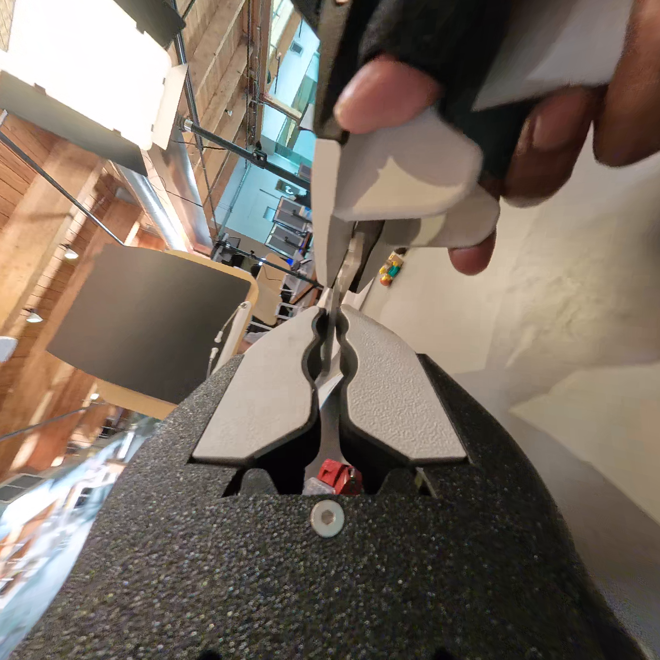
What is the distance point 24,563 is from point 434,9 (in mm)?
7699

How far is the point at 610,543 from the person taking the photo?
0.090 m

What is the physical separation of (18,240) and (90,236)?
49.69 inches

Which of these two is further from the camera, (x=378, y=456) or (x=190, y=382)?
(x=190, y=382)

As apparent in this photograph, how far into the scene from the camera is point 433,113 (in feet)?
0.284

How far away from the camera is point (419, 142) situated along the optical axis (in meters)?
0.089

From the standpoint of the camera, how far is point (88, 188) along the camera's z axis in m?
2.976

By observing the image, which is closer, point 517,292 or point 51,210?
point 517,292

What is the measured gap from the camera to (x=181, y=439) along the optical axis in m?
0.068

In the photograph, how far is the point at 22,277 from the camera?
2.655 m

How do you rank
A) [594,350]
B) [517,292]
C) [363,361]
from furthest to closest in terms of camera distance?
1. [517,292]
2. [594,350]
3. [363,361]

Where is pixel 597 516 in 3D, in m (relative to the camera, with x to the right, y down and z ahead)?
(0.093, 0.065, 0.096)

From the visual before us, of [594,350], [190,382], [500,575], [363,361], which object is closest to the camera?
[500,575]

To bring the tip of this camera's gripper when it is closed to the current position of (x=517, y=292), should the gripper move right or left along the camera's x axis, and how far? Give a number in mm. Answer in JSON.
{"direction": "right", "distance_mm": 109}

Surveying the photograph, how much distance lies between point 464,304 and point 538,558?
171 millimetres

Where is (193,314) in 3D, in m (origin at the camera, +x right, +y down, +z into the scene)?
(-0.286, -0.032, 0.579)

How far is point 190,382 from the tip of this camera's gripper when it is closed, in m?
0.510

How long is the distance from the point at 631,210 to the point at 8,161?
406.0 centimetres

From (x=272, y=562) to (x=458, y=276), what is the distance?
0.218 metres

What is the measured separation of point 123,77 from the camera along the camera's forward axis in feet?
1.854

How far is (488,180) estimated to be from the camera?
4.46 inches

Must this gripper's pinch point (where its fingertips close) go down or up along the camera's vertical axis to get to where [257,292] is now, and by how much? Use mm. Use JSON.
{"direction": "up", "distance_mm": 72}

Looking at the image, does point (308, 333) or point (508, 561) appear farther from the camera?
point (308, 333)

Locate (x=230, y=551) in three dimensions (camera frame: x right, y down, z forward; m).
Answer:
(-0.016, 0.036, 0.045)

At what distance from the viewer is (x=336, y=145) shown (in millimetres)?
96

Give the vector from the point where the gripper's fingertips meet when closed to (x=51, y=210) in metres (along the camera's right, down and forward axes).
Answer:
(-2.790, -1.182, 2.626)

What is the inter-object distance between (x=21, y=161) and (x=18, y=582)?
20.361ft
